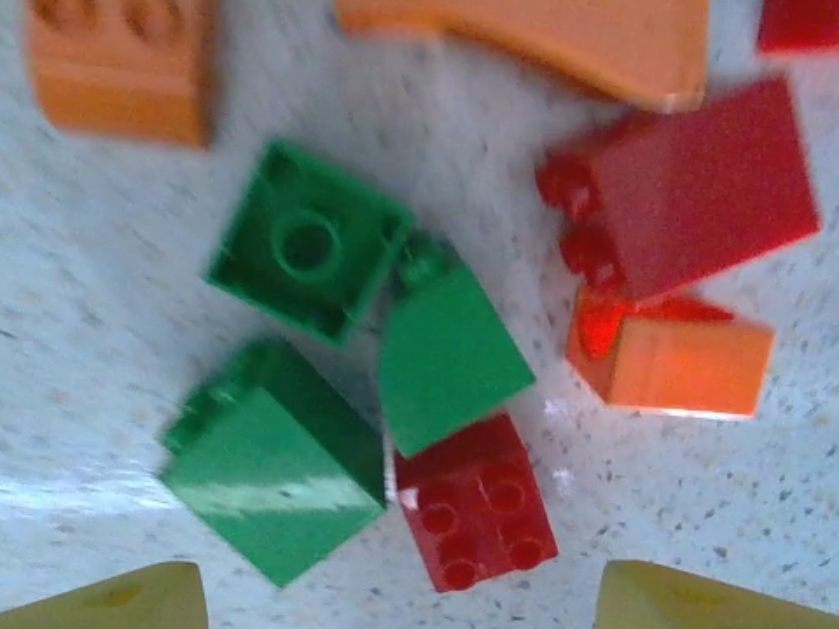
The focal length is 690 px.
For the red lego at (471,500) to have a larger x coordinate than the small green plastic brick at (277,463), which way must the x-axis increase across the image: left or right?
right
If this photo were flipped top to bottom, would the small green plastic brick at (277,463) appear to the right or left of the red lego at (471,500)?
left
